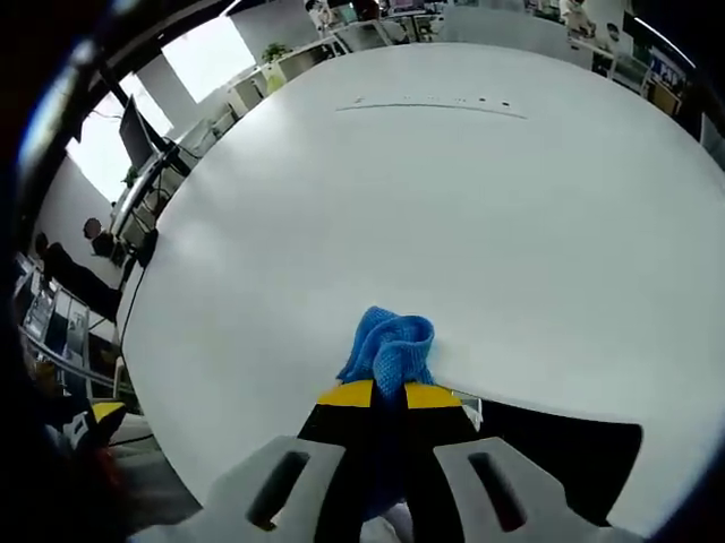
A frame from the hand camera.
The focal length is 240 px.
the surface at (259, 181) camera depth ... 294 millimeters.
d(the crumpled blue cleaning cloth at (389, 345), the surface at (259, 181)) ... 303 millimeters.
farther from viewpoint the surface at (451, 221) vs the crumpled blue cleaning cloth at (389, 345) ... The surface at (451, 221).
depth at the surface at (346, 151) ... 265 millimeters.
